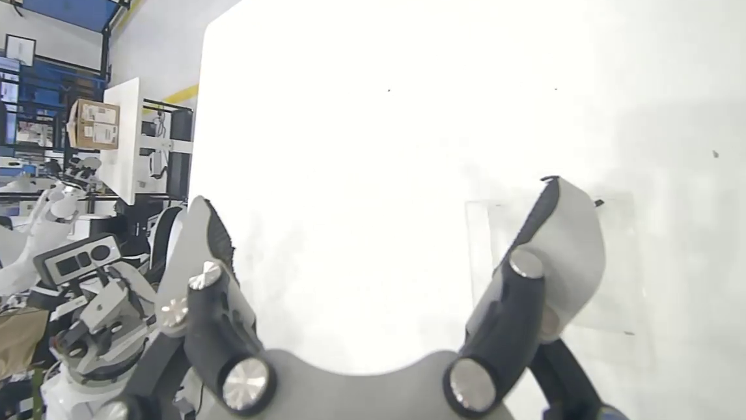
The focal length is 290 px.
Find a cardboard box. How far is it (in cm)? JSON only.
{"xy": [94, 121], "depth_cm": 143.2}
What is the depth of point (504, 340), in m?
0.062
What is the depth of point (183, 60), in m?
2.434
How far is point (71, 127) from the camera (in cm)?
141.9
